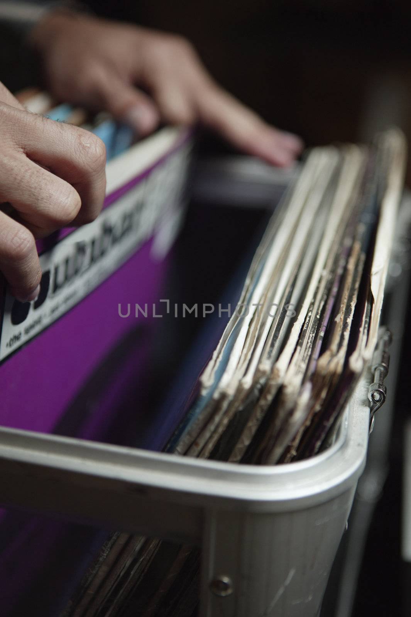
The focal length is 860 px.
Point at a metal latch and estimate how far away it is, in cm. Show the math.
Location: (379, 374)
Edge pixels: (369, 432), (384, 326)
Span in pixels = √((384 - 369)² + (432 - 326)²) = 107 px
Physical span ≈ 5.5 cm
Distance = focal length × physical span / span in pixels = 860 × 5.5 / 107 = 44.2 cm
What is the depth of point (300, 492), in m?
0.383
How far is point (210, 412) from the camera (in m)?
0.397
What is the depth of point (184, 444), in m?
0.409
